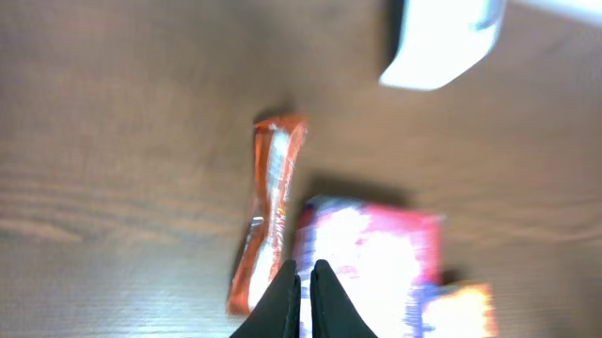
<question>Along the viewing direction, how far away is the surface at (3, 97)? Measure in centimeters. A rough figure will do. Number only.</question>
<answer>25</answer>
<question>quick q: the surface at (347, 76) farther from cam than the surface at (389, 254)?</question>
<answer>Yes.</answer>
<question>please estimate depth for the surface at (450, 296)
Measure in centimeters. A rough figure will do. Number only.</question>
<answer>31</answer>
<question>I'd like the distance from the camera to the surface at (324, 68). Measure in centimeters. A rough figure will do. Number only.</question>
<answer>33</answer>
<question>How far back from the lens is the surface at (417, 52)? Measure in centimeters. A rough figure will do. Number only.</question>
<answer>29</answer>
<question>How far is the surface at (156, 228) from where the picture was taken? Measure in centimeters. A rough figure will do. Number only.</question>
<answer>27</answer>
